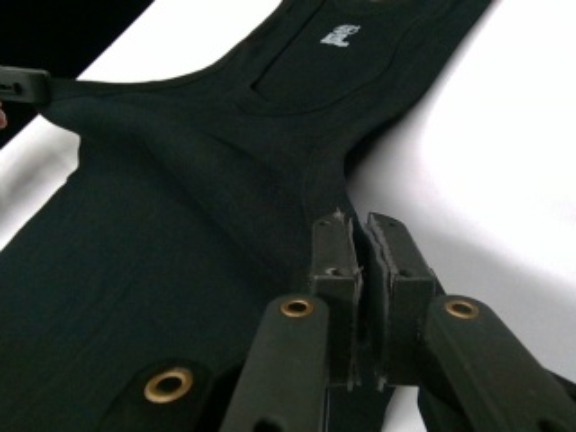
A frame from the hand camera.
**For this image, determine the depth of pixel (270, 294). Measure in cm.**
19.1

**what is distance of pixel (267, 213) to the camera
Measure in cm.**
21.0

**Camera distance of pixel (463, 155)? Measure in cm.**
18.5

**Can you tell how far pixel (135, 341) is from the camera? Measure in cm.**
22.2

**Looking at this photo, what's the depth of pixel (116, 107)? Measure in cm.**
32.4

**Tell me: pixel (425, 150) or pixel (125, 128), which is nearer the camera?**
pixel (425, 150)

